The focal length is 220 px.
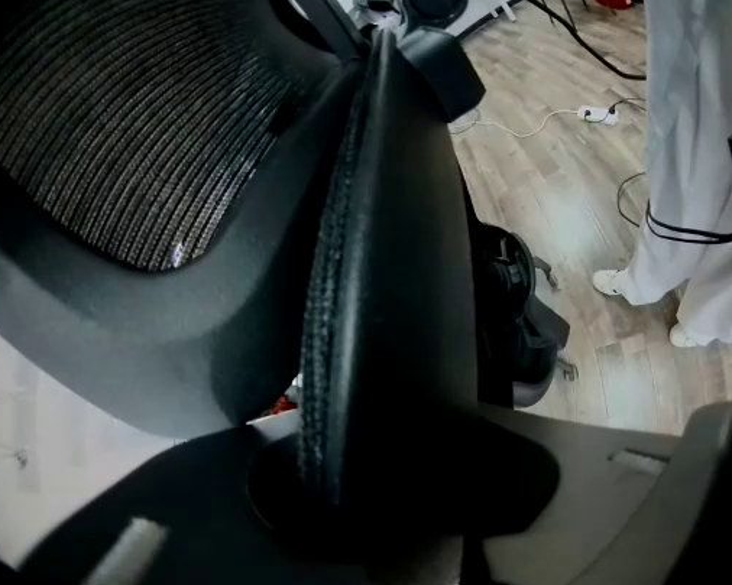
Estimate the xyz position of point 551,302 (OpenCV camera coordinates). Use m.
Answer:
(0.767, 0.047, 0.714)

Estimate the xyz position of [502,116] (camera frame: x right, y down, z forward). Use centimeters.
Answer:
(90.5, -123.6, 106.8)

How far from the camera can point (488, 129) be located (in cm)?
115.1

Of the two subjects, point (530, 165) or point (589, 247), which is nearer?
point (589, 247)

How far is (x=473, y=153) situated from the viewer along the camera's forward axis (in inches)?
48.11

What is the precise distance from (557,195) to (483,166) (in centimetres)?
54.1

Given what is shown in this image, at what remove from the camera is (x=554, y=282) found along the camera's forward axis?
0.714 metres

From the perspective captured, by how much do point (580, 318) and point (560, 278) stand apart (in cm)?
19.2

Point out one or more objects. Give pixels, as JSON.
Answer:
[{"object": "backrest", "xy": [352, 280]}]

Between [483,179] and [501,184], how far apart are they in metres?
0.134

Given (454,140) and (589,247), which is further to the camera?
(454,140)

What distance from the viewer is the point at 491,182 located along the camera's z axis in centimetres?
107.3

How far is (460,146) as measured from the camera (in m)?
1.335

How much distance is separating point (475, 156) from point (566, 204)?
74.3cm

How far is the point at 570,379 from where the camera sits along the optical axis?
1.921ft

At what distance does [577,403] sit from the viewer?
1.762ft

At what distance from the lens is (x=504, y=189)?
0.996 m
